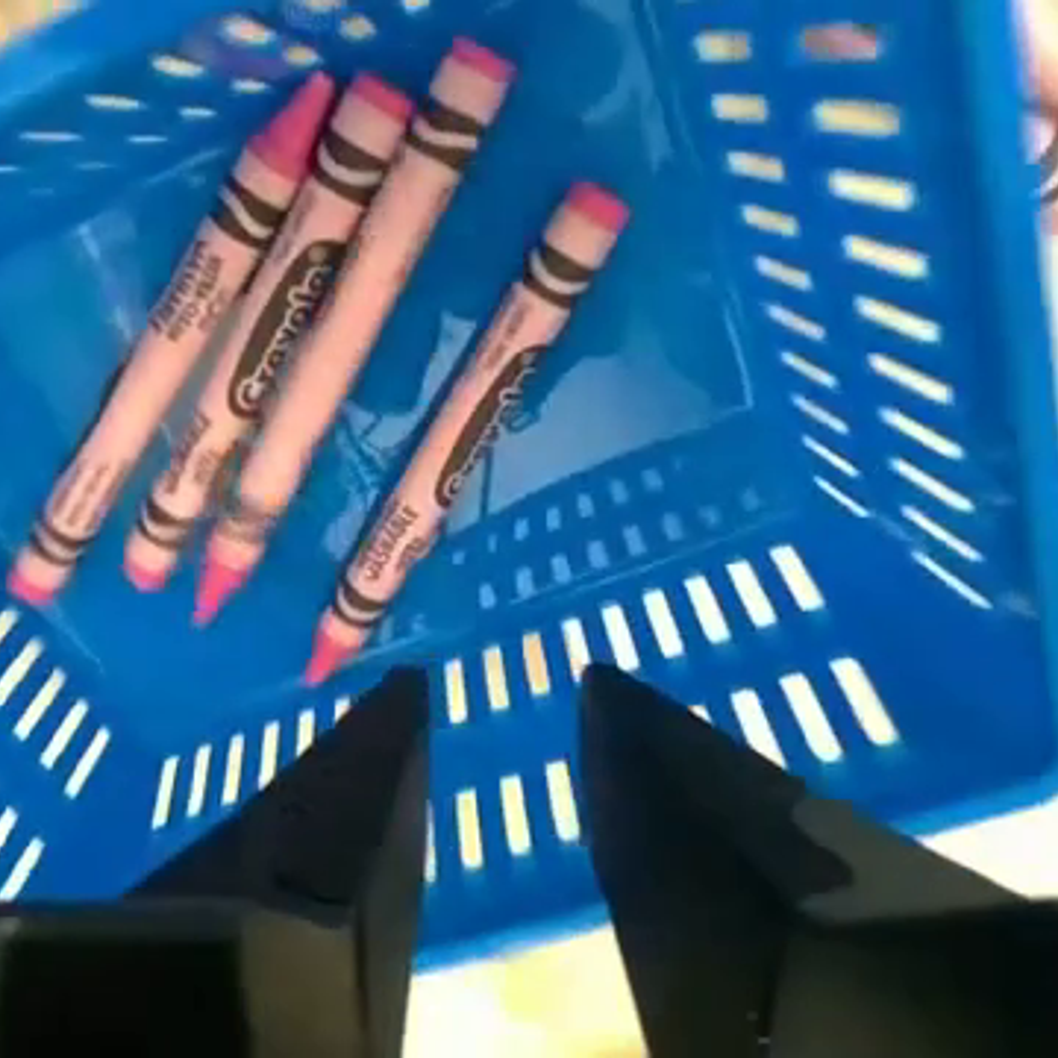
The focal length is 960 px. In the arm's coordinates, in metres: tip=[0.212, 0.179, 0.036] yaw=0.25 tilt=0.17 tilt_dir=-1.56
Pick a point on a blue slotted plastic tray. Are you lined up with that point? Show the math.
Blue slotted plastic tray: pixel (765, 509)
Where the gripper would land: (503, 498)
Error right in the image ≈ 0.041 m
Error up in the image ≈ 0.001 m
Image right, in the arm's axes = (cos(yaw), sin(yaw)) = (cos(0.25), sin(0.25)) = (0.969, 0.247)
Image up, in the arm's axes = (-sin(yaw), cos(yaw)) = (-0.247, 0.969)
Move = error right · image right + error up · image up = 0.041 · (0.969, 0.247) + 0.001 · (-0.247, 0.969) = (0.039, 0.011) m
New position = tip + move = (0.212, 0.179) + (0.039, 0.011) = (0.251, 0.190) m
Distance to move = √(0.039² + 0.011²) = 0.041 m
Lined up (within 0.02 m)? 0.041 ≥ 0.02, so no
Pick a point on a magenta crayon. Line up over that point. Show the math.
Magenta crayon: pixel (365, 127)
Where the gripper would land: (503, 498)
Error right in the image ≈ -0.019 m
Error up in the image ≈ 0.055 m
Image right, in the arm's axes = (cos(yaw), sin(yaw)) = (cos(0.25), sin(0.25)) = (0.969, 0.247)
Image up, in the arm's axes = (-sin(yaw), cos(yaw)) = (-0.247, 0.969)
Move = error right · image right + error up · image up = -0.019 · (0.969, 0.247) + 0.055 · (-0.247, 0.969) = (-0.032, 0.049) m
New position = tip + move = (0.212, 0.179) + (-0.032, 0.049) = (0.180, 0.228) m
Distance to move = √((-0.032)² + 0.049²) = 0.059 m
Already lined up (within 0.02 m)? 0.059 ≥ 0.02, so no
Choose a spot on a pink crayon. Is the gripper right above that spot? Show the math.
Pink crayon: pixel (224, 254)
Where the gripper would land: (503, 498)
Error right in the image ≈ -0.037 m
Error up in the image ≈ 0.040 m
Image right, in the arm's axes = (cos(yaw), sin(yaw)) = (cos(0.25), sin(0.25)) = (0.969, 0.247)
Image up, in the arm's axes = (-sin(yaw), cos(yaw)) = (-0.247, 0.969)
Move = error right · image right + error up · image up = -0.037 · (0.969, 0.247) + 0.040 · (-0.247, 0.969) = (-0.046, 0.030) m
New position = tip + move = (0.212, 0.179) + (-0.046, 0.030) = (0.166, 0.209) m
Distance to move = √((-0.046)² + 0.030²) = 0.055 m
Lined up (within 0.02 m)? 0.055 ≥ 0.02, so no
